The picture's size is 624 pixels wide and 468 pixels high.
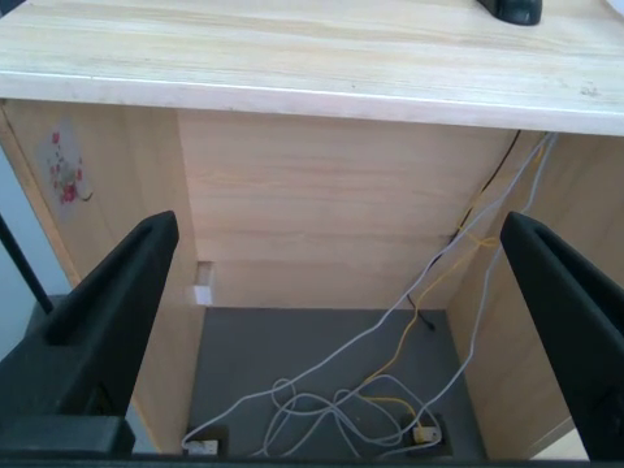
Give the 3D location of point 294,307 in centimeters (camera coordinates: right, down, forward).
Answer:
(-5.3, 22.1, 128.5)

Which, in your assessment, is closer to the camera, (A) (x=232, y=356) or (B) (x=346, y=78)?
(B) (x=346, y=78)

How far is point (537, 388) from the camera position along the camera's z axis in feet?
2.960

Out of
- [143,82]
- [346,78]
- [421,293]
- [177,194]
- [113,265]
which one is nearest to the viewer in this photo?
[113,265]

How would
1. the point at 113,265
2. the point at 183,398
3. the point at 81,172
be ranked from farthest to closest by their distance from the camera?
the point at 183,398 > the point at 81,172 > the point at 113,265

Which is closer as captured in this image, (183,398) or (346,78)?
(346,78)

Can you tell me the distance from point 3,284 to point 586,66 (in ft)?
4.564

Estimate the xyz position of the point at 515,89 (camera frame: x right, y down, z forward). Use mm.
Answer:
(147, -104, 314)

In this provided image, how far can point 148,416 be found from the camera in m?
0.694

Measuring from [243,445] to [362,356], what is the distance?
388 mm

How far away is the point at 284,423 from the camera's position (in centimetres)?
107.4

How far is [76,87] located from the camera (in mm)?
267

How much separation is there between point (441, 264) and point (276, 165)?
0.546 meters

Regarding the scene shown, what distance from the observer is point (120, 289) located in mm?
96

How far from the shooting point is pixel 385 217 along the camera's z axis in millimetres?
1053

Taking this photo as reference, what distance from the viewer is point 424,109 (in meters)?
0.288

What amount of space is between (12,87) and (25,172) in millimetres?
94

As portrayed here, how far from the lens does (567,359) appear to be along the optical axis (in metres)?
0.101

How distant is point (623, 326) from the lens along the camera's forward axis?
0.093 meters

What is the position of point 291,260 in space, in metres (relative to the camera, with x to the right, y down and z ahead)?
(-0.054, 0.072, 1.141)

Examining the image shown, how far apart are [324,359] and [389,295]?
26.7 cm

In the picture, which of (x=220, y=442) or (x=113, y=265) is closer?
(x=113, y=265)

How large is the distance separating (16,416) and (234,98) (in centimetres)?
23.7
